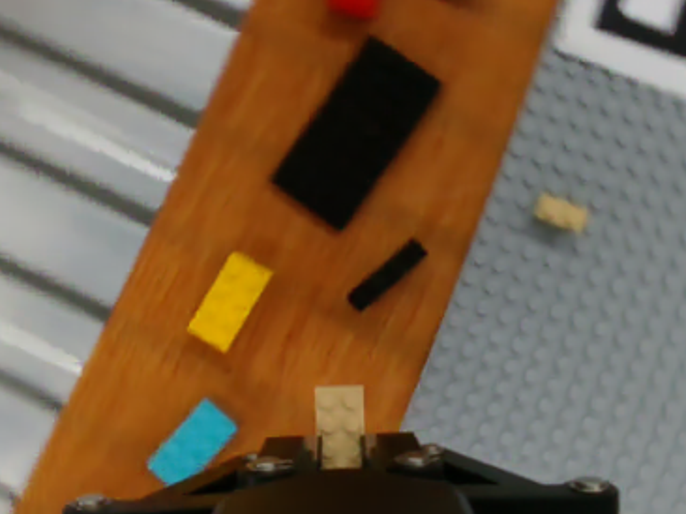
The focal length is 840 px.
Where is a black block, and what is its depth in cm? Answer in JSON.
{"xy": [349, 143], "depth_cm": 29.8}
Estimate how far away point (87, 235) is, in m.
0.314
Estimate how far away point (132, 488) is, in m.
0.315
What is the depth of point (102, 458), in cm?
31.5
